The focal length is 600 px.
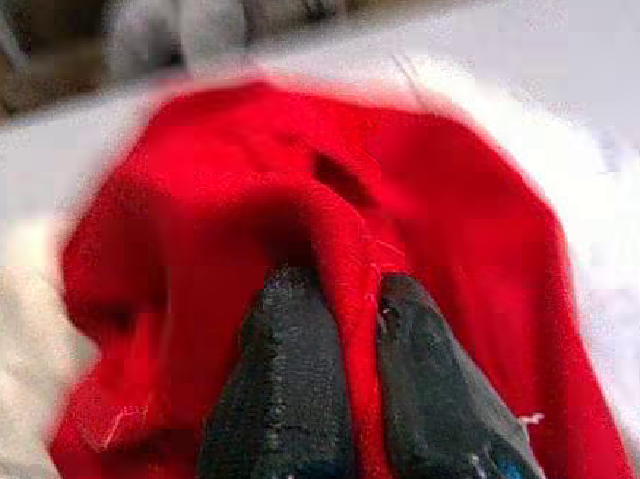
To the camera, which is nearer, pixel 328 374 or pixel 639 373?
pixel 328 374

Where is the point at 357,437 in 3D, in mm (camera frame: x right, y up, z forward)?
(4, -21, 63)

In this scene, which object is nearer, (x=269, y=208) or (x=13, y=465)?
(x=269, y=208)

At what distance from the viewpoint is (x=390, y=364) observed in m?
0.066

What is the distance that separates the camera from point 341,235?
0.078 meters

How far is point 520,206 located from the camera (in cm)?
20.4

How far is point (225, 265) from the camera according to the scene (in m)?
0.094

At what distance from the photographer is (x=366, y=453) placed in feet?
0.204

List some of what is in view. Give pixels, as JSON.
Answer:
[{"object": "red garment", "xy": [405, 228]}]

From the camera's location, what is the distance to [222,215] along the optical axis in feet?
0.306

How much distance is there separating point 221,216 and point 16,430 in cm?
26.1

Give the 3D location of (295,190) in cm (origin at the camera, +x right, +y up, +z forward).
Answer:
(-0.4, 0.7, 8.5)

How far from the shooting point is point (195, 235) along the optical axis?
0.097 meters

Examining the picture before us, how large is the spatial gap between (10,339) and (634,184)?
0.335 metres

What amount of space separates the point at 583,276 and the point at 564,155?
76mm

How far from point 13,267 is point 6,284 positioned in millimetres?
16

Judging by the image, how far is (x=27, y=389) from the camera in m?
0.304

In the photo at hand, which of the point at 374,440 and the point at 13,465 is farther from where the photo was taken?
the point at 13,465
